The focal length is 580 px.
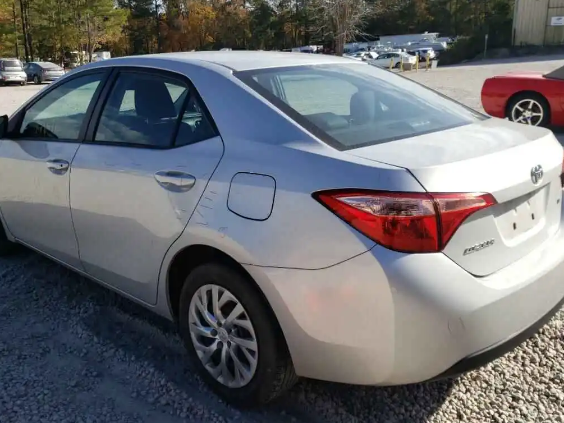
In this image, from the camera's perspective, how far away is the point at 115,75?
11.2ft

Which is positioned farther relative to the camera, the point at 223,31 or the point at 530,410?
the point at 223,31

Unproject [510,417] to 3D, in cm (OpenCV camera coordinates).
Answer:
(107, 96, 274)

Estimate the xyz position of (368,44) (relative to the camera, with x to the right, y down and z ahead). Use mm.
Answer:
(11181, -21642, 74666)

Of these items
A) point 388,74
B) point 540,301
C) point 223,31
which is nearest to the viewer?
point 540,301

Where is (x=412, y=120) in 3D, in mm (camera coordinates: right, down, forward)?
(665, -462, 2952)

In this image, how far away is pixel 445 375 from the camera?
2312 millimetres

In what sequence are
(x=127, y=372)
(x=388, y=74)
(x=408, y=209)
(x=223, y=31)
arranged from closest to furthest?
(x=408, y=209) < (x=127, y=372) < (x=388, y=74) < (x=223, y=31)

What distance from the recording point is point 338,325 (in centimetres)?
228

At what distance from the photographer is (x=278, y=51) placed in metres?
3.66

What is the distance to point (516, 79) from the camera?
10.4 meters

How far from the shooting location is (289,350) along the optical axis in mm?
2490

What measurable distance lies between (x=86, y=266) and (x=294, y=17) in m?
80.3

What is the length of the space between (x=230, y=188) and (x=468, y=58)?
49604 mm

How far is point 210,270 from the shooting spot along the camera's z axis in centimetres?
265

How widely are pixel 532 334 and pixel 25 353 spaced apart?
8.74 feet

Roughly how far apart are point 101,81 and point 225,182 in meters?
1.45

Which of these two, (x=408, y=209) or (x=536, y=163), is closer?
(x=408, y=209)

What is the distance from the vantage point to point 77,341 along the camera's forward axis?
134 inches

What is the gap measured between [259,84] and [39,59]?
65044 mm

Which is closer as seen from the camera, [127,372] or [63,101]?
[127,372]

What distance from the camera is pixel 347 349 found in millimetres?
2307

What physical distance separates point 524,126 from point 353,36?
4547 cm
